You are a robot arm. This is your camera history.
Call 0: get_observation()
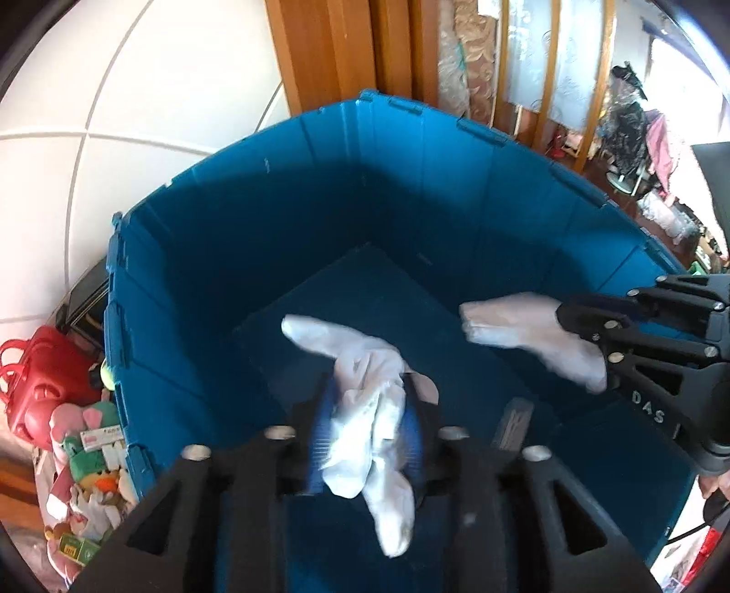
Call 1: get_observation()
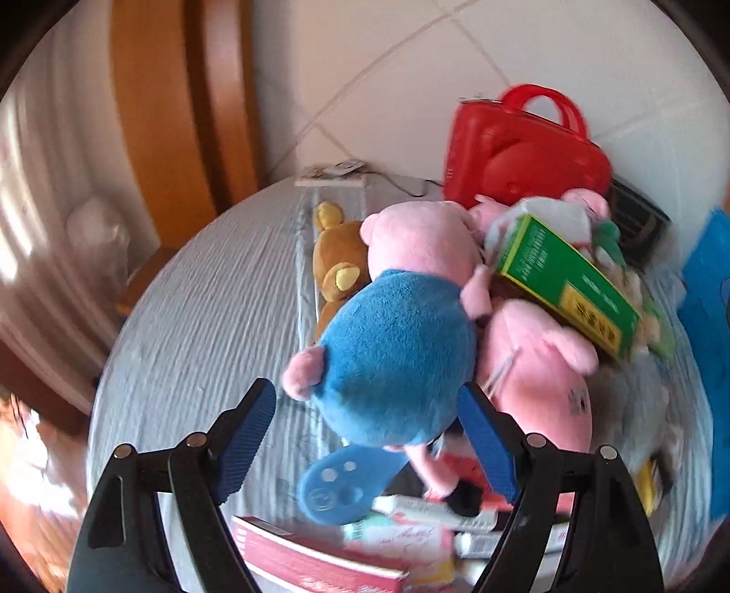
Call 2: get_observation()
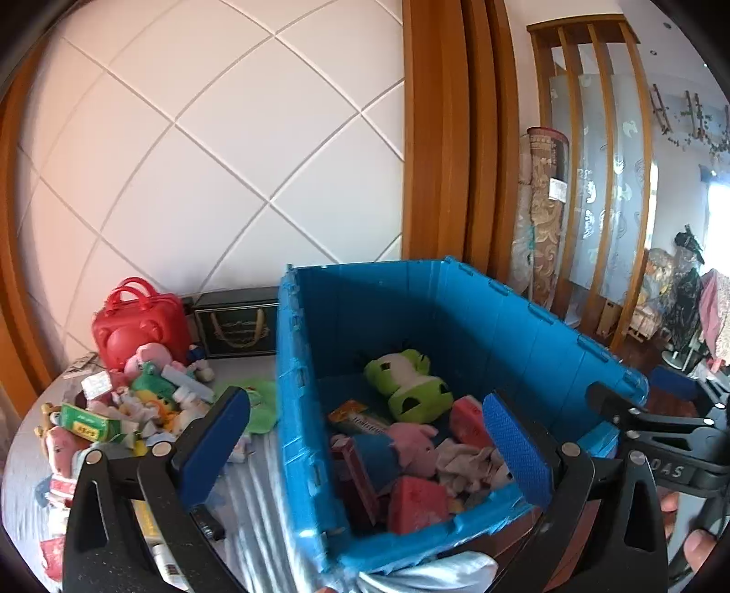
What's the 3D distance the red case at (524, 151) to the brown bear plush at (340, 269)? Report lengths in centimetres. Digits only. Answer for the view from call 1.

34.2

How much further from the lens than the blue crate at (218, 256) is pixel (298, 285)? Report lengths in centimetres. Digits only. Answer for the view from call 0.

12.4

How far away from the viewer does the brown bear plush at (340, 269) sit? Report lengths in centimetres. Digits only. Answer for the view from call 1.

22.0

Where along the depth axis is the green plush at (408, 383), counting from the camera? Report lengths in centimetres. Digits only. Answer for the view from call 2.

55.2

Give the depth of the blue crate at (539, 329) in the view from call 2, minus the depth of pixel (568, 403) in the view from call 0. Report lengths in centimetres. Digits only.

9.1

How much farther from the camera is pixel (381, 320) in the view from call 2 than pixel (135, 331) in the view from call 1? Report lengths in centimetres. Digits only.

39.2

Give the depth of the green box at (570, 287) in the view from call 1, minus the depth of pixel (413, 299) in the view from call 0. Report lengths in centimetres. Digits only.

-30.5

